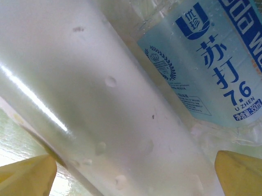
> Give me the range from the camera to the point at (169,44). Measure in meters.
0.079
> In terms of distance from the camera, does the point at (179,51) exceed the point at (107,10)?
nope
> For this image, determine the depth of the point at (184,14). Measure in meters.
0.072
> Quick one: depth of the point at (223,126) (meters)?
0.095
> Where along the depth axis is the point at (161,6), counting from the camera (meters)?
0.072
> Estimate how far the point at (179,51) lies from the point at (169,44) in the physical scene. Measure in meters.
0.006
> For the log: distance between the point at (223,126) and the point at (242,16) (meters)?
0.060
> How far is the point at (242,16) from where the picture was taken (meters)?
0.079
